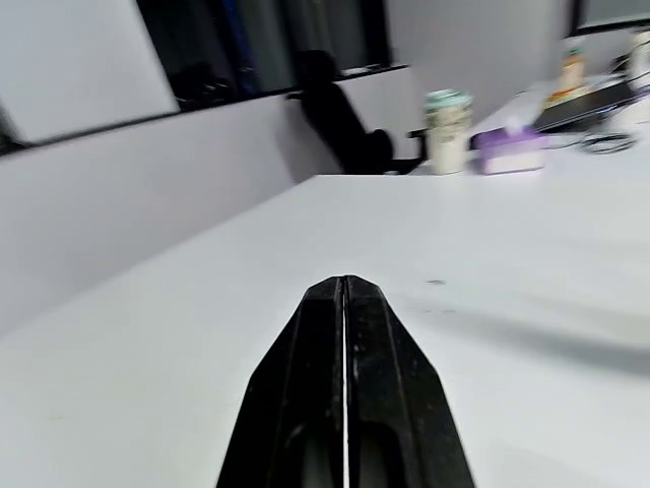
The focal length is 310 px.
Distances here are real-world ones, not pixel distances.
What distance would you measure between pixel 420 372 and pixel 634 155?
77.2 centimetres

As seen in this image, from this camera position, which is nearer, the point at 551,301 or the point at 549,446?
the point at 549,446

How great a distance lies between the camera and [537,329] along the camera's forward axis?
10.38 inches

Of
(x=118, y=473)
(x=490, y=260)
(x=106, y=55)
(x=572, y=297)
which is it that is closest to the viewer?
(x=118, y=473)

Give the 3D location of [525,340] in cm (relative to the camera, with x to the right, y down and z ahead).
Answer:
(15.7, 6.3, 25.7)

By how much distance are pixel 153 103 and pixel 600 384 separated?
1.312 m

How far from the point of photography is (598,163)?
22.03 inches

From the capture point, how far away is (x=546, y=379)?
0.733ft

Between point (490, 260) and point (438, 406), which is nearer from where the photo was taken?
point (438, 406)

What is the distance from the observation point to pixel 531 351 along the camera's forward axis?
0.246 meters

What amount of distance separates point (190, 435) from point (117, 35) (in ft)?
3.994

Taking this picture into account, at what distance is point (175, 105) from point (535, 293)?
1.250 m

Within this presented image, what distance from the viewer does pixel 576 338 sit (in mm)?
249

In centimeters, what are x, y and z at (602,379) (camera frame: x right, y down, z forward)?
(18.6, 8.1, 21.5)

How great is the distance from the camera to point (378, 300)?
78mm

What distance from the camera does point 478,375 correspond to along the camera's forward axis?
0.236 metres

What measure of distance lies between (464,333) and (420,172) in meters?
0.498

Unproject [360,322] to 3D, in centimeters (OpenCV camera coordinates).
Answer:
(0.5, 1.3, 7.1)

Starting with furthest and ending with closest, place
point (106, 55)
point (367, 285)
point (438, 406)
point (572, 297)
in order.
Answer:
point (106, 55)
point (572, 297)
point (367, 285)
point (438, 406)

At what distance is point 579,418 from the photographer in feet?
0.645

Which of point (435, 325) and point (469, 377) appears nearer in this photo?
point (469, 377)

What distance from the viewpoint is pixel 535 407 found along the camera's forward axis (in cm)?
20.8
